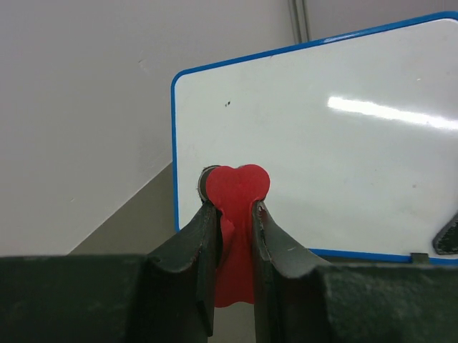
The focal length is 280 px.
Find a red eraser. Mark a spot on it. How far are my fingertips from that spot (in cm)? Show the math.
Where the fingertips would meet: at (234, 208), depth ≈ 14.9 cm
Red eraser: at (234, 189), depth ≈ 13.5 cm
Ahead = object depth - fingertip depth = 13.5 - 14.9 = -1.4 cm
Right of the fingertips ≈ 0.0 cm
Down from the fingertips ≈ -1.1 cm
Distance = sqrt(ahead^2 + right^2 + down^2) = sqrt((-1.4)^2 + 0.0^2 + (-1.1)^2) = 1.8 cm
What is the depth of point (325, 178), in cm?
27.2
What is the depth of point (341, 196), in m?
0.27
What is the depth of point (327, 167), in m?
0.27
